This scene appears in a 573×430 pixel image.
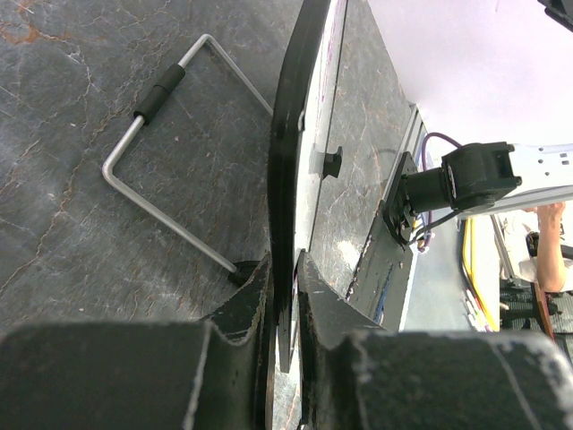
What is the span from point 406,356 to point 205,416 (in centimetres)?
2.2

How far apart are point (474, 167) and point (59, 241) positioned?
0.468 m

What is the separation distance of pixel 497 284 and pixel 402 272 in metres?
0.686

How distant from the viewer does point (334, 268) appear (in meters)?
0.356

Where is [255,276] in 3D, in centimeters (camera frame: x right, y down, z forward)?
(-1.3, 2.1, 12.4)

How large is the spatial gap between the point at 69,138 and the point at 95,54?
0.056m

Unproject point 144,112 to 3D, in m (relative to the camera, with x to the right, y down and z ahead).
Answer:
(-0.087, -0.061, 0.207)

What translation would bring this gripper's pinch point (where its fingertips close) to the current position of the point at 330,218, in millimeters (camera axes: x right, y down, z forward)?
(43, -17, 219)

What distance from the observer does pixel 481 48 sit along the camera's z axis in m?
0.651

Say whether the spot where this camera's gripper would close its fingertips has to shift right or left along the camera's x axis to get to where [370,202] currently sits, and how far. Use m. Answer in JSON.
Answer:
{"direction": "right", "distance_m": 0.105}

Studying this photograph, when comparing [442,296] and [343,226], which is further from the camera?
[442,296]

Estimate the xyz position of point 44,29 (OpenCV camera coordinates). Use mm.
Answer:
(-125, -94, 176)

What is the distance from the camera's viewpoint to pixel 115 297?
0.580 ft

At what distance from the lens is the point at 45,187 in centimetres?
16.2

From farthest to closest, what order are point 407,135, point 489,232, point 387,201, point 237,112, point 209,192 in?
1. point 489,232
2. point 407,135
3. point 387,201
4. point 237,112
5. point 209,192

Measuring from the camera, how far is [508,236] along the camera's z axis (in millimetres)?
1415

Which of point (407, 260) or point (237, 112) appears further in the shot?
point (407, 260)

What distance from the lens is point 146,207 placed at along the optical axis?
20.0 cm

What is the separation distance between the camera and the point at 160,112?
0.222 meters

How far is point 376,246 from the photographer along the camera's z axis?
447 millimetres

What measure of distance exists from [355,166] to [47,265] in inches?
14.14

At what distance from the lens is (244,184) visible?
0.272 metres

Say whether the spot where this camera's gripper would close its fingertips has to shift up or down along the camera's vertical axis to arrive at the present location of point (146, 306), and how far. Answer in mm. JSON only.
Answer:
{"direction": "down", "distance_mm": 30}

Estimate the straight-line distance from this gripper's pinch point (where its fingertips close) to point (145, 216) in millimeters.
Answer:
97

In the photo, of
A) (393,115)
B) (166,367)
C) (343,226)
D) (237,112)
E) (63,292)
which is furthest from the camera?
(393,115)

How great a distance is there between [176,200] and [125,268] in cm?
5.3

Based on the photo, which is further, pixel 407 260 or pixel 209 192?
pixel 407 260
